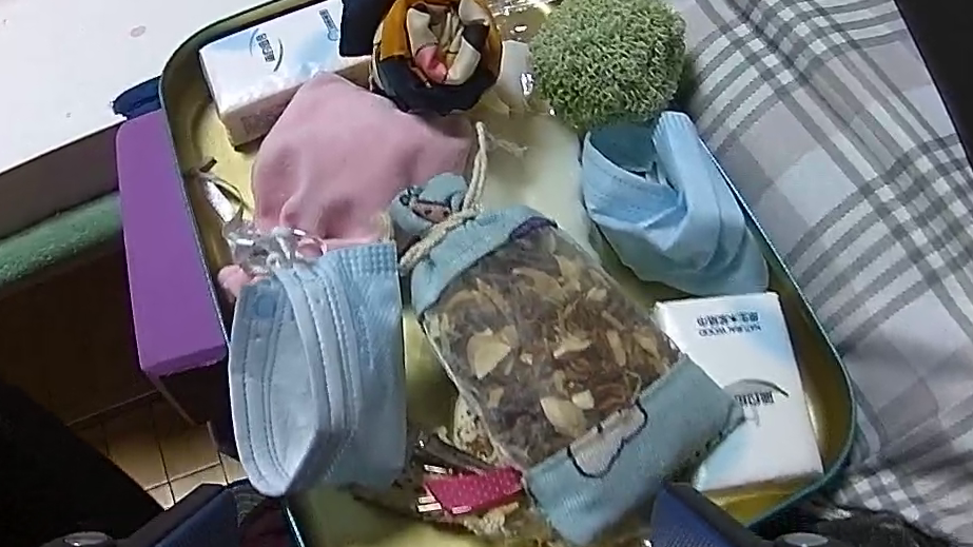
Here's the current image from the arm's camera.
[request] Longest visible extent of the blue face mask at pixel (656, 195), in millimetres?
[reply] 78 mm.
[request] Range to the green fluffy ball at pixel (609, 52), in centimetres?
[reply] Roughly 28.0 cm from the viewpoint.
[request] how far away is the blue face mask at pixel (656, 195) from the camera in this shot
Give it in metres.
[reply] The blue face mask at pixel (656, 195) sits about 0.274 m away.
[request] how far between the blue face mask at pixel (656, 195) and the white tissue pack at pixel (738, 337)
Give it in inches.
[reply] Around 2.3 in, point to point.
